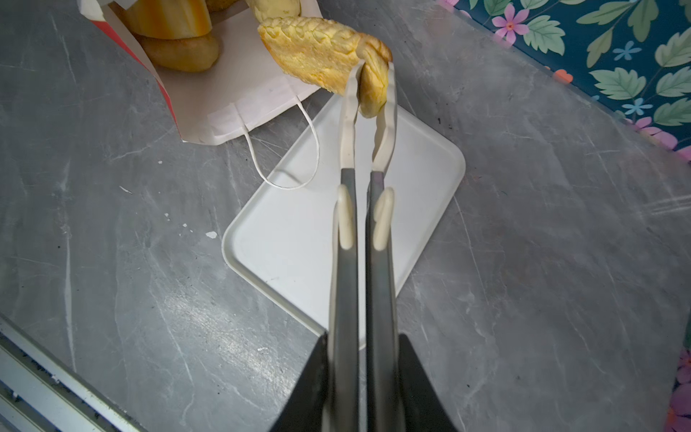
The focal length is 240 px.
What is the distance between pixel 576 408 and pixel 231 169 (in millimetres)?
544

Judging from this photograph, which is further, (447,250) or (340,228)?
(447,250)

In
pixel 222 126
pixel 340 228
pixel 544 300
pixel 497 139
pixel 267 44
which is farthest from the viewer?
pixel 497 139

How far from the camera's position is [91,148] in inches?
12.75

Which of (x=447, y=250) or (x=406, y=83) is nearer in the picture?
(x=447, y=250)

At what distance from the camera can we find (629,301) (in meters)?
0.35

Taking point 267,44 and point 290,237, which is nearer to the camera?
point 267,44

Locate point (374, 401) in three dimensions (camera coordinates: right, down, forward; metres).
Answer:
(0.003, 0.049, 0.065)

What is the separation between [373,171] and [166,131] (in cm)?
36.7

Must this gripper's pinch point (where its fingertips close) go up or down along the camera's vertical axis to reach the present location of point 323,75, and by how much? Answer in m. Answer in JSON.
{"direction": "up", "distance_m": 0.155}

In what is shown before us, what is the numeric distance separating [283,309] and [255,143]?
21.7 centimetres

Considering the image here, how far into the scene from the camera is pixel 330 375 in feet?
0.23

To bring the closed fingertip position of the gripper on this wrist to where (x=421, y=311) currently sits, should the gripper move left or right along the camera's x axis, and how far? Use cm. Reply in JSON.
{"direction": "right", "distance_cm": 7.9}

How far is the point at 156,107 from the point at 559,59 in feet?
2.17

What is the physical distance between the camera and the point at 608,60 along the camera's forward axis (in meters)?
0.40

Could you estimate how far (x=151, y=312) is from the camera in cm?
29.0

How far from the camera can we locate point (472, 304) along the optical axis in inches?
12.92

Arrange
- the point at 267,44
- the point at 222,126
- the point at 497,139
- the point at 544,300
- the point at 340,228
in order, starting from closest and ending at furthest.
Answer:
the point at 340,228, the point at 267,44, the point at 222,126, the point at 544,300, the point at 497,139

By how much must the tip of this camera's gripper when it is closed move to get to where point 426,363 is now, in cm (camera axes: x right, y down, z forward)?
(8.3, 13.3, 21.3)

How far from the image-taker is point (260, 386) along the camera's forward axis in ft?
0.93

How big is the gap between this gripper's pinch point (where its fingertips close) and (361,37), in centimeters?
16.6

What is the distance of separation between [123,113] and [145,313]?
258 mm

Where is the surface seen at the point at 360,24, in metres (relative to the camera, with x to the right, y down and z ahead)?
(-0.003, -0.292, 0.410)

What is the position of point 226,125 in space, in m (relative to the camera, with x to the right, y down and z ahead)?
(-0.170, -0.098, 0.303)

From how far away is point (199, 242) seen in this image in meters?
0.31

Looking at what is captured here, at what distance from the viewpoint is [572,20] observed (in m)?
0.38

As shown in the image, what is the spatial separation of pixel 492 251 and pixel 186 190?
429 millimetres
